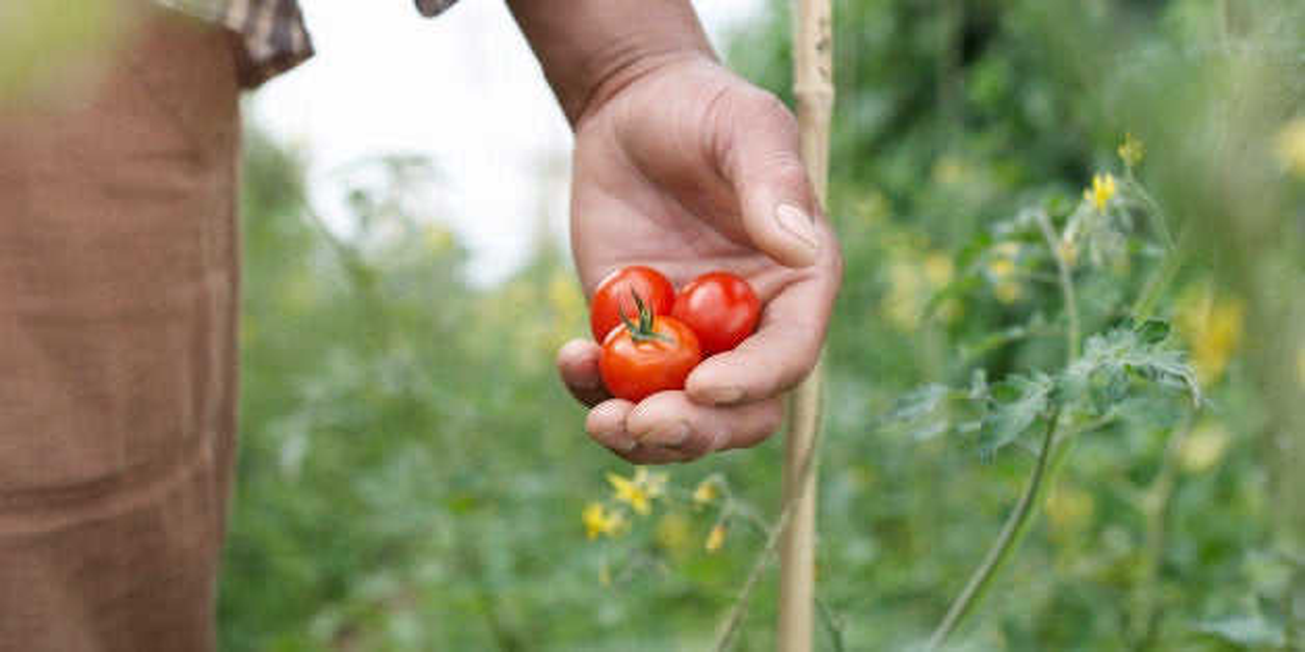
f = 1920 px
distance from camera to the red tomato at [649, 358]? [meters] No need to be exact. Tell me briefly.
Seen from the camera, the red tomato at [649, 358] lies at a depth of 0.61m.
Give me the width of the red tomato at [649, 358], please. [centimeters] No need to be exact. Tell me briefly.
The span of the red tomato at [649, 358] from edge to edge is 3cm.
